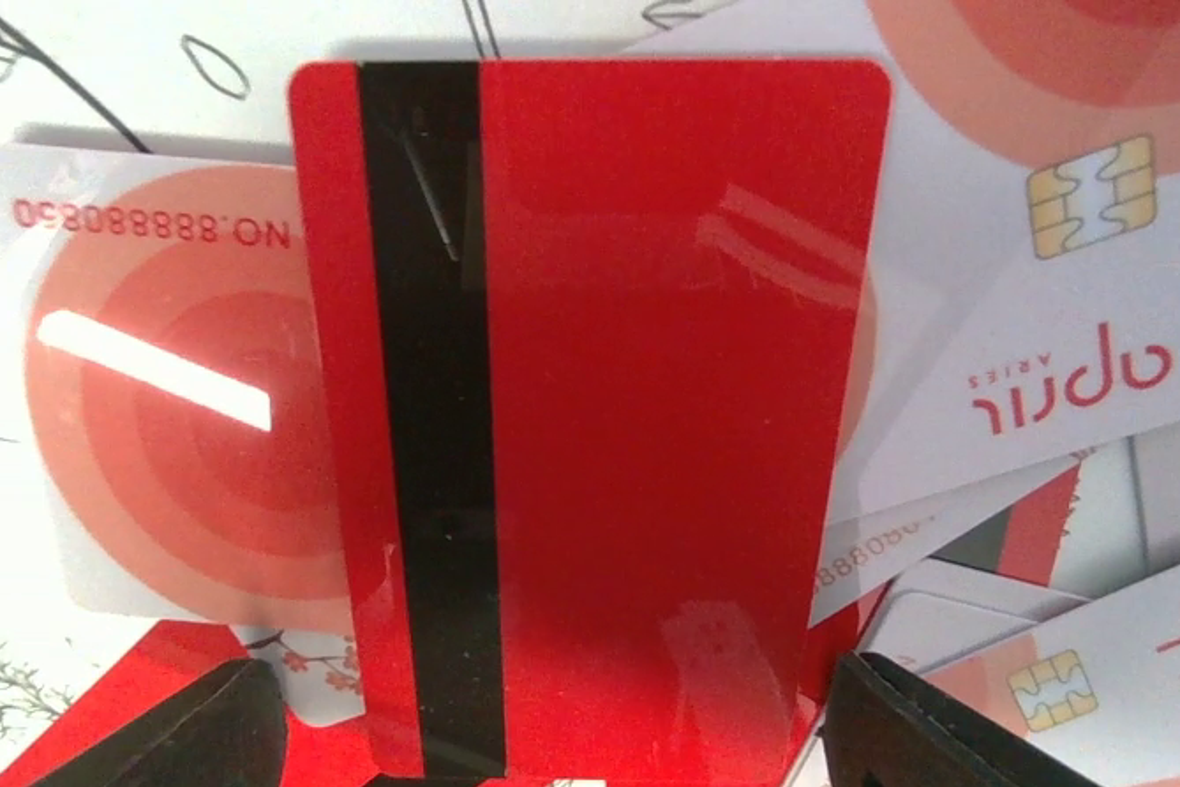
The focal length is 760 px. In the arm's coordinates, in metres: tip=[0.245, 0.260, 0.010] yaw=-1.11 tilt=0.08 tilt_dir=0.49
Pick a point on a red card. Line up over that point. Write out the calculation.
Red card: pixel (588, 221)
Going straight down, the gripper lands at: (561, 699)
Error right in the picture ≈ 0.003 m
Error up in the picture ≈ 0.059 m
Picture right, in the arm's axes = (cos(yaw), sin(yaw)) = (cos(-1.11), sin(-1.11)) = (0.445, -0.896)
Picture up, in the arm's axes = (-sin(yaw), cos(yaw)) = (0.896, 0.445)
Move = error right × picture right + error up × picture up = 0.003 × (0.445, -0.896) + 0.059 × (0.896, 0.445) = (0.054, 0.024) m
Goal = tip + move = (0.245, 0.260) + (0.054, 0.024) = (0.299, 0.284) m
Length of the move = √(0.054² + 0.024²) = 0.059 m
Lined up before the move (within 0.02 m)? 0.059 ≥ 0.02, so no
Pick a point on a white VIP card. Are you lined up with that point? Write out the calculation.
White VIP card: pixel (150, 242)
Going straight down, the gripper lands at: (561, 699)
Error right in the picture ≈ -0.041 m
Error up in the picture ≈ 0.057 m
Picture right, in the arm's axes = (cos(yaw), sin(yaw)) = (cos(-1.11), sin(-1.11)) = (0.445, -0.896)
Picture up, in the arm's axes = (-sin(yaw), cos(yaw)) = (0.896, 0.445)
Move = error right × picture right + error up × picture up = -0.041 × (0.445, -0.896) + 0.057 × (0.896, 0.445) = (0.033, 0.062) m
Goal = tip + move = (0.245, 0.260) + (0.033, 0.062) = (0.278, 0.322) m
Length of the move = √(0.033² + 0.062²) = 0.070 m
Lined up (within 0.02 m)? 0.070 ≥ 0.02, so no
